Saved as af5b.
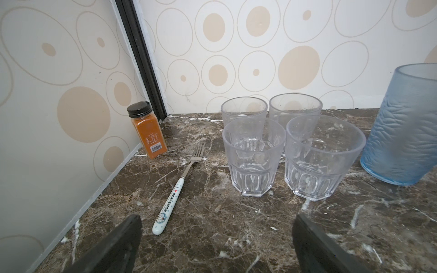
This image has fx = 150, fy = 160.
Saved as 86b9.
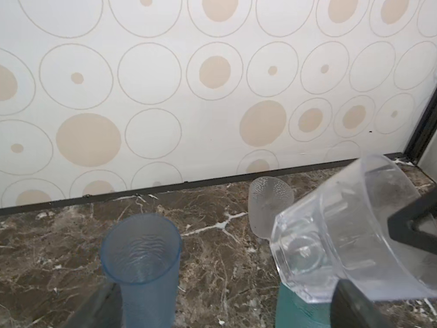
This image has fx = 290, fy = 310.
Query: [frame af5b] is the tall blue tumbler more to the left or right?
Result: right
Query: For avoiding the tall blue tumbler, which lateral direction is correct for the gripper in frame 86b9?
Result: right
